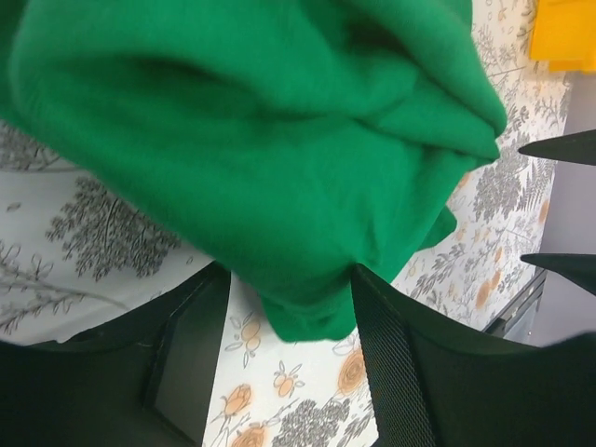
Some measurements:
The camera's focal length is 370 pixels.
Find the depth of the spot at pixel (472, 182).

Around 360 mm

How far from the camera would you say the spot at pixel (302, 179) is?

Around 115 mm

Find the distance between the spot at pixel (477, 157) and the camera.

Around 212 mm

Checking: how far is the spot at pixel (550, 114) from my camera right now?

Around 478 mm

Checking: how far is the spot at pixel (542, 47) from my camera right now?

Around 368 mm

Work out how far the spot at pixel (520, 232) is from the camera's viewpoint.

Around 511 mm

